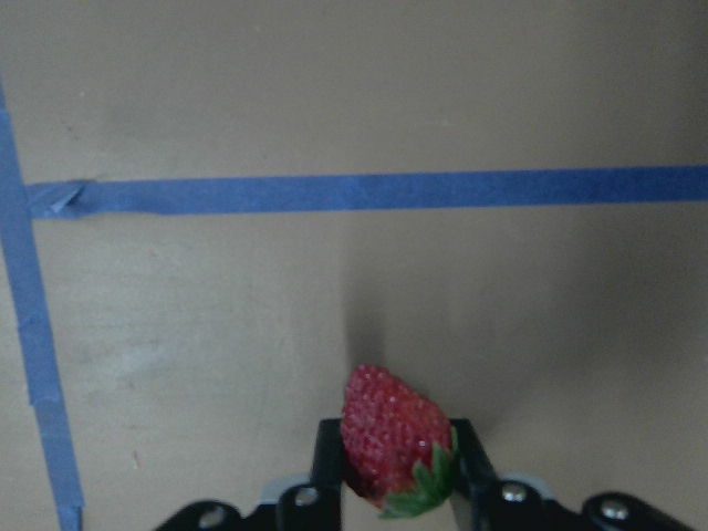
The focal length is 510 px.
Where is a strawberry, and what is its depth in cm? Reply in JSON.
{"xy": [399, 439], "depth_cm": 12.7}
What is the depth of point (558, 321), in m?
0.15
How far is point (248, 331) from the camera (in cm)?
15.6
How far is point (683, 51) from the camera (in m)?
0.14
